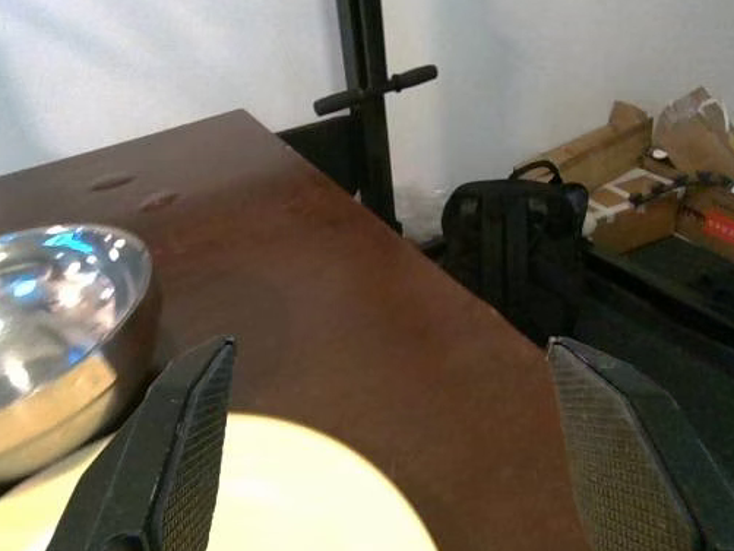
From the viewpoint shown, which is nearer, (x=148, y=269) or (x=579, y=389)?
(x=579, y=389)

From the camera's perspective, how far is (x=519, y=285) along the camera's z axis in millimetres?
1155

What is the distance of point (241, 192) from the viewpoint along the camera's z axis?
52.7cm

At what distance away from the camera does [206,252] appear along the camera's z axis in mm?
435

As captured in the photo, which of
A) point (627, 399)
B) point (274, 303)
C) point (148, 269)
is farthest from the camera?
point (274, 303)

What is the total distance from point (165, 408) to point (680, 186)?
1497 mm

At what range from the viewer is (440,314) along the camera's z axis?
0.337 meters

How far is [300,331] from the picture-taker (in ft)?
1.106

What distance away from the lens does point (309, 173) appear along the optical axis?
0.543 meters

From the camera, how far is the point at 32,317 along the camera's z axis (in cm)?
31.5

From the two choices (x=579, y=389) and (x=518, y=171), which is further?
(x=518, y=171)

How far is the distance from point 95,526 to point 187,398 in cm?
1.9

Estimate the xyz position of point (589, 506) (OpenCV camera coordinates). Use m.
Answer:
(0.034, 0.036, 0.093)

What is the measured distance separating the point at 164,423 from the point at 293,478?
17.6cm

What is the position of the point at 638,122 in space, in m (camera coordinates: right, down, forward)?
(0.644, -0.366, 1.453)

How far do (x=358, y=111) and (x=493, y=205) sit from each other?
306 mm

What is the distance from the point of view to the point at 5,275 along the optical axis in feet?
1.058

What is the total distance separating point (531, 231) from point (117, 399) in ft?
3.236

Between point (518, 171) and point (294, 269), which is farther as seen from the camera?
point (518, 171)

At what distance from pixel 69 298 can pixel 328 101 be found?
2.422 ft

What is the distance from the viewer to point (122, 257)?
0.313 m

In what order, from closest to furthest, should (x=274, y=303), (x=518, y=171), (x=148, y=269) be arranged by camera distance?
1. (x=148, y=269)
2. (x=274, y=303)
3. (x=518, y=171)

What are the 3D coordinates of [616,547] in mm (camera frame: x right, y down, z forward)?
(34, 38, 84)
